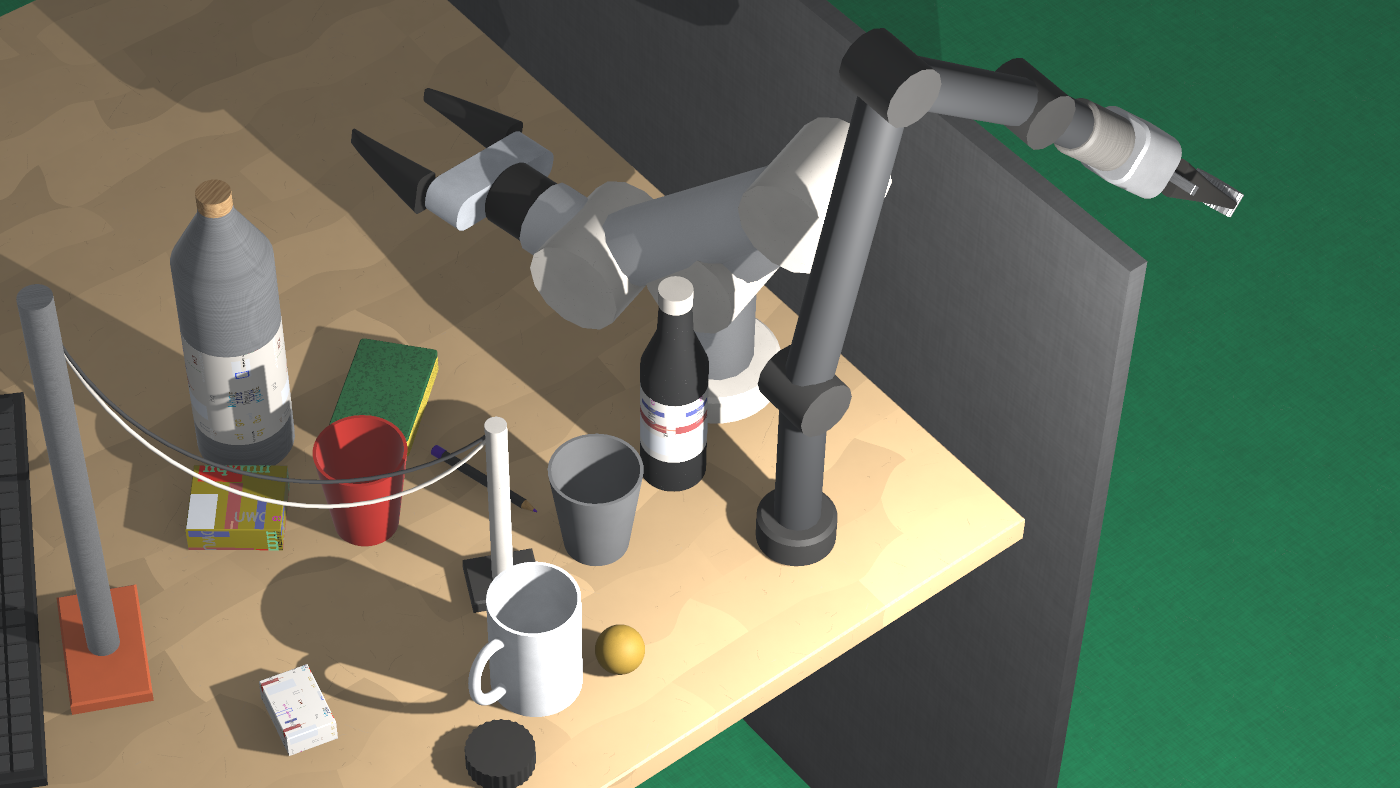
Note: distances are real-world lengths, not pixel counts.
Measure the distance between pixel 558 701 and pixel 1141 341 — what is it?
166.9cm

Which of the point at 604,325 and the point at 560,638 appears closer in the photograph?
the point at 560,638

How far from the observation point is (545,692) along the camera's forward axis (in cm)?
268.3

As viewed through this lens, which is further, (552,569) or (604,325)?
(604,325)

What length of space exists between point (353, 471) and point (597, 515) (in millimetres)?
239

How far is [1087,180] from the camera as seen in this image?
4.38 meters

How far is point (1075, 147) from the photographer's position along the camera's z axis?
2.75m

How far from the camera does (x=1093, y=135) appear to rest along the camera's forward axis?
2.75 m

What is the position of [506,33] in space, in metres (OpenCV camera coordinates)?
(-0.206, -0.384, 3.418)

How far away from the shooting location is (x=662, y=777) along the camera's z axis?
146.01 inches

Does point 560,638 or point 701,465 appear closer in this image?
point 560,638

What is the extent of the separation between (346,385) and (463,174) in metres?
0.22

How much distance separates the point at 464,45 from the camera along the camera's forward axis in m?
3.27

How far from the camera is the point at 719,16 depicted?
3036 mm

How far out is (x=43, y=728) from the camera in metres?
2.68

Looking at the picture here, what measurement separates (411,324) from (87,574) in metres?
0.48

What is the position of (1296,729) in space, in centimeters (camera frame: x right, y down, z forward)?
(70.0, 39.4, 376.9)
